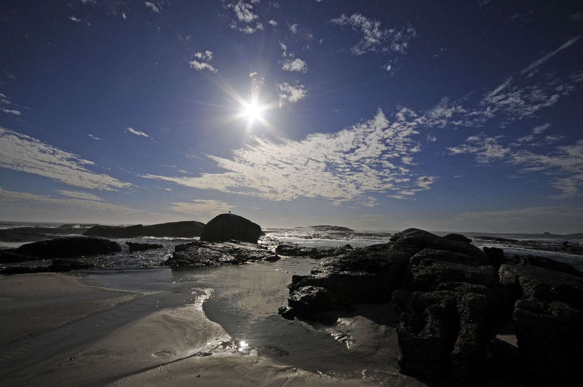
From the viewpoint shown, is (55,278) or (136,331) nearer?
(136,331)

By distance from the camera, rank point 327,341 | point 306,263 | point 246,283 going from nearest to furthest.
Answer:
point 327,341
point 246,283
point 306,263

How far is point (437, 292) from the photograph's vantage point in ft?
16.1

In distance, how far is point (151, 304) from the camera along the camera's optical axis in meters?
6.49

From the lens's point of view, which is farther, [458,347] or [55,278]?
[55,278]

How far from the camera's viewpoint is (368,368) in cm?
386

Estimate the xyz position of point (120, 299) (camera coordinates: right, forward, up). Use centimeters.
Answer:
(-493, 689, -304)

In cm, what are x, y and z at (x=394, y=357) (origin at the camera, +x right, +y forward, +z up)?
(180, 416, -286)

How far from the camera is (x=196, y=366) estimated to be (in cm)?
367

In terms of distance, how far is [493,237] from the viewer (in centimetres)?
5650

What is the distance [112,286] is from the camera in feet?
27.6

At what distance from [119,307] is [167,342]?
9.08 ft

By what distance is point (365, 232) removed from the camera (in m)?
76.7

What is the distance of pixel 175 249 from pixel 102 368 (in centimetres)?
1132

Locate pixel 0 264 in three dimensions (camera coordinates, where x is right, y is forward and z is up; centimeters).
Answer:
(-1472, 1212, -358)

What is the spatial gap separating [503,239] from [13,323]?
187ft

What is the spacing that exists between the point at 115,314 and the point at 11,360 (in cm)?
196

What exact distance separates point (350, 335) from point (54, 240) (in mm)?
19693

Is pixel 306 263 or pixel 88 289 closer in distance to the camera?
pixel 88 289

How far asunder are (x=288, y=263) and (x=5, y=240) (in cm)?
2833

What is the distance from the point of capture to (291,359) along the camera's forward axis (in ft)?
13.3

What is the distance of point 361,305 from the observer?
21.8 ft

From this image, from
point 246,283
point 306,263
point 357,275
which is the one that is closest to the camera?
point 357,275
